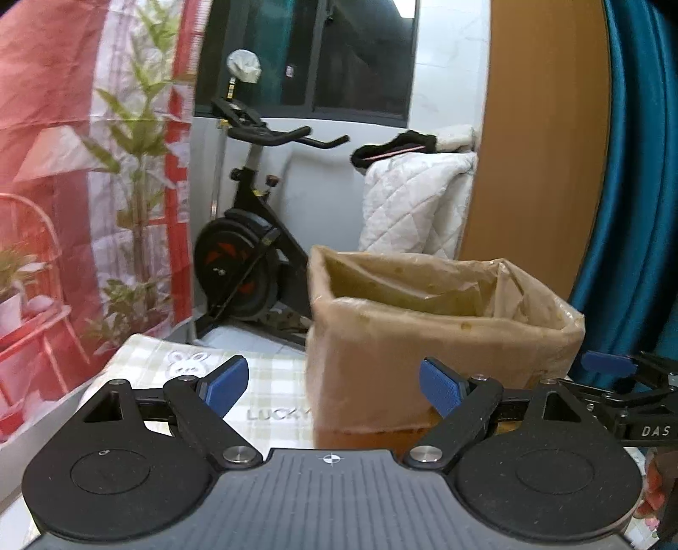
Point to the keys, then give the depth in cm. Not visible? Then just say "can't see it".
can't see it
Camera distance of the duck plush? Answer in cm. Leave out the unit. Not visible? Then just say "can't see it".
can't see it
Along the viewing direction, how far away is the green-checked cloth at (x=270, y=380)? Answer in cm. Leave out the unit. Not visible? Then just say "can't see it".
44.1
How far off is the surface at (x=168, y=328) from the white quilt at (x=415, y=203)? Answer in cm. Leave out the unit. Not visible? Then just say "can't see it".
86.6
